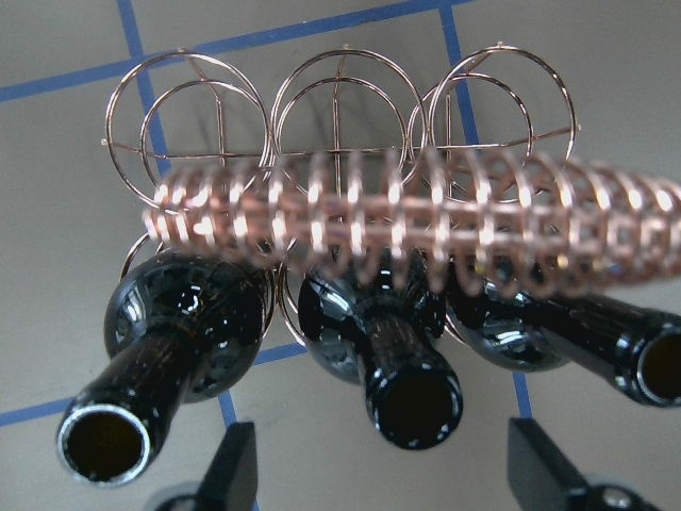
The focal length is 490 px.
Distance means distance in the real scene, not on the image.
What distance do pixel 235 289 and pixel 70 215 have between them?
0.216m

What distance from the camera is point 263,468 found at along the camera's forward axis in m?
0.402

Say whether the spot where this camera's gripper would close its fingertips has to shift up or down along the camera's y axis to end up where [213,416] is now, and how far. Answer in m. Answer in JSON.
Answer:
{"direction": "down", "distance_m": 0.071}

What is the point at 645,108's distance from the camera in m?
0.394

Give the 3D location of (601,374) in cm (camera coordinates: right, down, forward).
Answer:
(8.6, 3.9, 16.4)

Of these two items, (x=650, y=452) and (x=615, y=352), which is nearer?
(x=615, y=352)

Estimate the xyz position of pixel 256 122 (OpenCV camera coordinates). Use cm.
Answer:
(-6.5, -10.0, 37.3)

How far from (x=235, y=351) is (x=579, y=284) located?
14.5 cm

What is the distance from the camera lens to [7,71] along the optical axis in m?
0.359

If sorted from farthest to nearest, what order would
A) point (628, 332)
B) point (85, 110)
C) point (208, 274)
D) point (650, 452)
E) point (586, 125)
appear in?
point (650, 452) > point (586, 125) > point (85, 110) > point (208, 274) > point (628, 332)

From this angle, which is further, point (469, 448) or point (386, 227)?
point (469, 448)

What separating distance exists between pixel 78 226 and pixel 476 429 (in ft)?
1.162

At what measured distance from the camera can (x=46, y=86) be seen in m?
0.362

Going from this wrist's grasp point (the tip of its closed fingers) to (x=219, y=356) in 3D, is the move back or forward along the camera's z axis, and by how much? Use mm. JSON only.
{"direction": "forward", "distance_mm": 58}

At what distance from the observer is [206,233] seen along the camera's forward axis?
6.85 inches

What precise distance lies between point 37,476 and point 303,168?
32.2 cm

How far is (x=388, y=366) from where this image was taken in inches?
5.70

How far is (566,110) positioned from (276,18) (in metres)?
0.235

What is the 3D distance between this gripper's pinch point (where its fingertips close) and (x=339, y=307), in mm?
68

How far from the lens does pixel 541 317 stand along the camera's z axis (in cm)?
20.1

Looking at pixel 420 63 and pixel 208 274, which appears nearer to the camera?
pixel 208 274

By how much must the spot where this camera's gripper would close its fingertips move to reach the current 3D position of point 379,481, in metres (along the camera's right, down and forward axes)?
(0.019, 0.129, 0.249)

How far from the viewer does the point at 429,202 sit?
157 mm

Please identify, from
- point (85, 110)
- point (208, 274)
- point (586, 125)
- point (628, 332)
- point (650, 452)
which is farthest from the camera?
point (650, 452)

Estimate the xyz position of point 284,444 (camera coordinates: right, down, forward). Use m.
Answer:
(-0.047, 0.153, 0.401)

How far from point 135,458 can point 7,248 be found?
0.307 meters

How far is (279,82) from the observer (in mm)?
373
